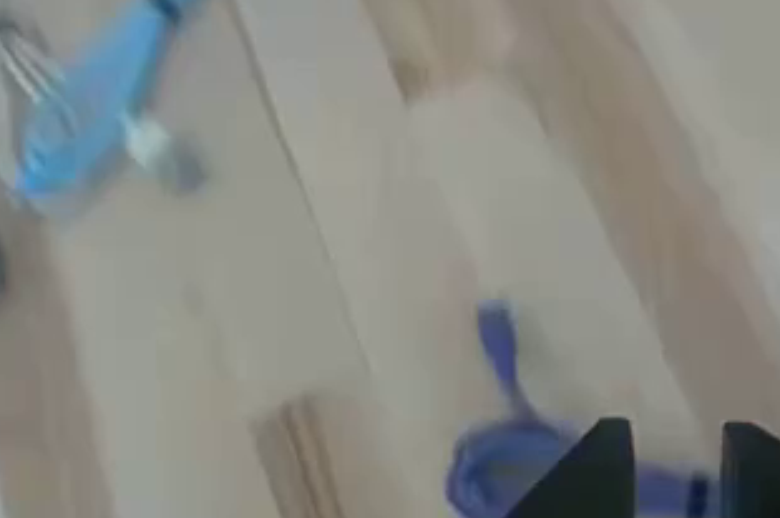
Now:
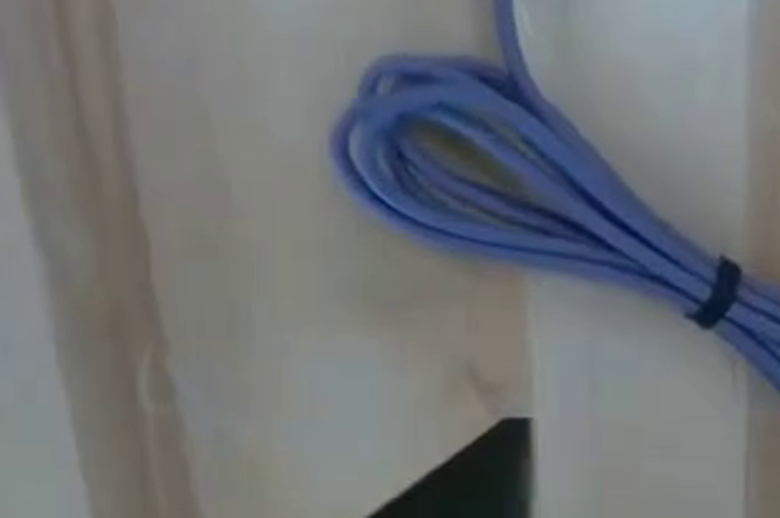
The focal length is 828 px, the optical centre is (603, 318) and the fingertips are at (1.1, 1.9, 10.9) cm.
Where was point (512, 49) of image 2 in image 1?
[523, 406]
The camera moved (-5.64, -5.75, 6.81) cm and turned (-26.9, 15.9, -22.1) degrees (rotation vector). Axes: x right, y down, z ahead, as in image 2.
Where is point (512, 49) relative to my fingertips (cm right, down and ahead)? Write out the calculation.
Same point in image 1: (523, 406)
Lens distortion: small
Without the rotation = (523, 406) rotated by (26.9, -15.9, 22.1) degrees = (315, -92)
Disparity in x = 315 - 512 = -197 px
Pixels from centre = 315 - 603 = -288 px
Depth = (focal length * move right - pixels from centre * move ahead) / disparity = (828 * (-5.64) - (-288) * 6.81) / (-197) = (-4669.92 - (-1961.28)) / (-197) = -2708.64 / (-197) = 13.7 cm
Right of the camera = (x - centre x) * depth / focal length = (512 - 603) * 13.7 / 828 = -1.5 cm
Down from the camera = (y - centre y) * depth / focal length = (49 - 318) * 13.7 / 828 = -4.5 cm
From the fingertips = (right, down, depth) - fingertips = (-1.5, -4.5, 13.7) - (1.1, 1.9, 10.9) = (-2.6, -6.4, 2.8) cm
Is that point where the fingertips would close? no
